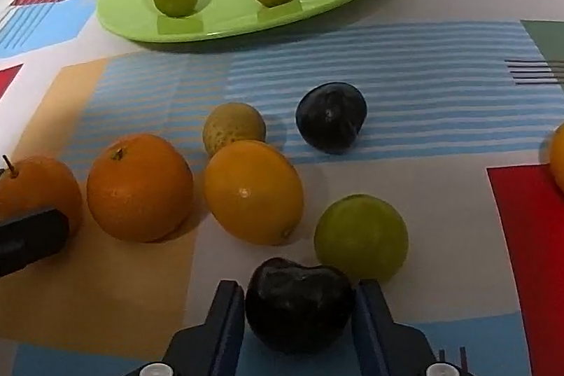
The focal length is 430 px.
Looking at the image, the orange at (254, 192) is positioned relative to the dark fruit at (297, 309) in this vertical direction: up.
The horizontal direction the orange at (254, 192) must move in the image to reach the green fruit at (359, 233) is right.
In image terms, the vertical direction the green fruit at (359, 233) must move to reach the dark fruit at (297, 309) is down.
